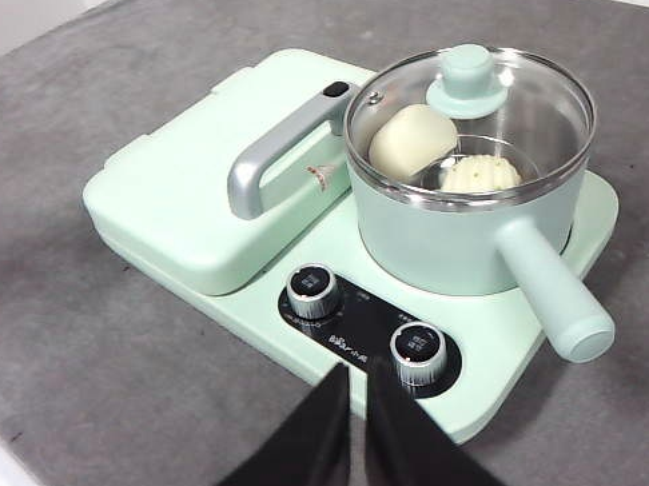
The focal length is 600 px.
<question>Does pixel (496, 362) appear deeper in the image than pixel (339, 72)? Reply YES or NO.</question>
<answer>NO</answer>
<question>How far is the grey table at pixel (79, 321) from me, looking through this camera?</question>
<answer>19.9 inches</answer>
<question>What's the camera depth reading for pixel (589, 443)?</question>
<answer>14.6 inches</answer>
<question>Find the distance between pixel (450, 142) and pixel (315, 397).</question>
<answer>13.2 inches</answer>
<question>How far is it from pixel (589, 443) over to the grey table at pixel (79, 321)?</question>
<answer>15.5 inches</answer>
